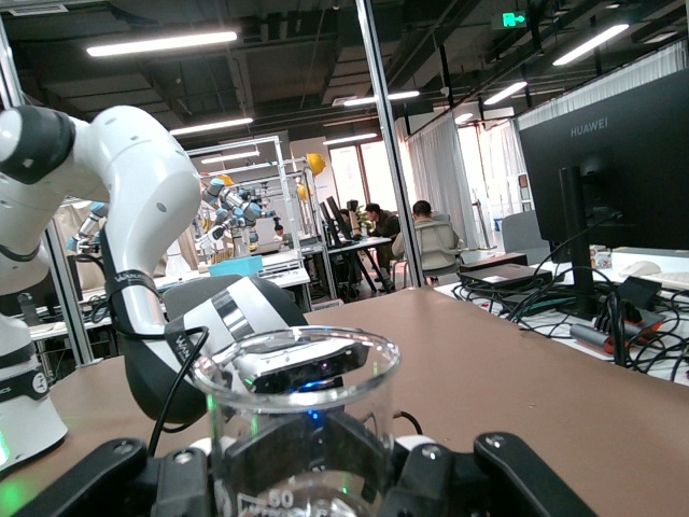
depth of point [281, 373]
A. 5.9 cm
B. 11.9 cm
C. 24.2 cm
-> B. 11.9 cm
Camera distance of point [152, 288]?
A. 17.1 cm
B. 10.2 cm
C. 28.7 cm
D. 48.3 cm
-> D. 48.3 cm
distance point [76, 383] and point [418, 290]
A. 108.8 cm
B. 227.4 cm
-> A. 108.8 cm
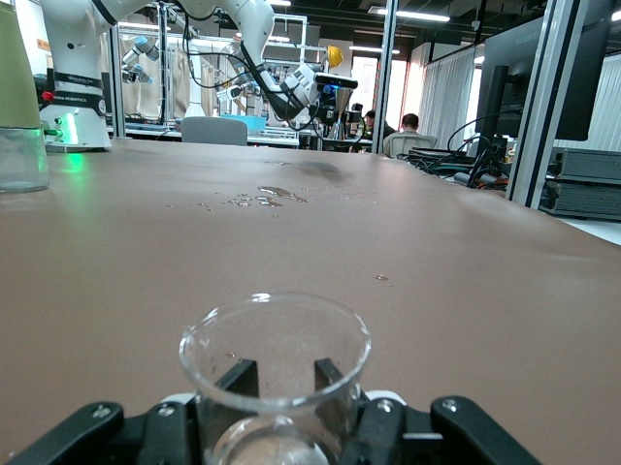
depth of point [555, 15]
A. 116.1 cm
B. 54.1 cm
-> B. 54.1 cm
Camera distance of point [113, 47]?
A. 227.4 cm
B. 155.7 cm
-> B. 155.7 cm
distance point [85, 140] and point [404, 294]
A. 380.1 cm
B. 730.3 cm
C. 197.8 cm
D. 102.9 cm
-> D. 102.9 cm
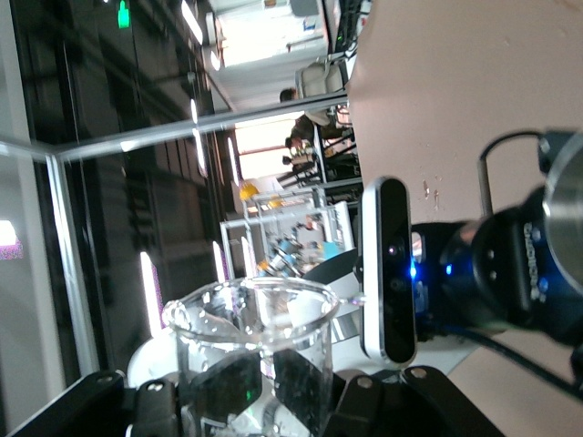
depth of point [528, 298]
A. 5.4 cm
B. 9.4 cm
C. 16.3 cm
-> C. 16.3 cm
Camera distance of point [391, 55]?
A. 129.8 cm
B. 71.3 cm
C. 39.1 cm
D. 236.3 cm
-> B. 71.3 cm
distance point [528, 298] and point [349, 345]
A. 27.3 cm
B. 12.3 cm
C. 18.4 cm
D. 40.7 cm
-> B. 12.3 cm
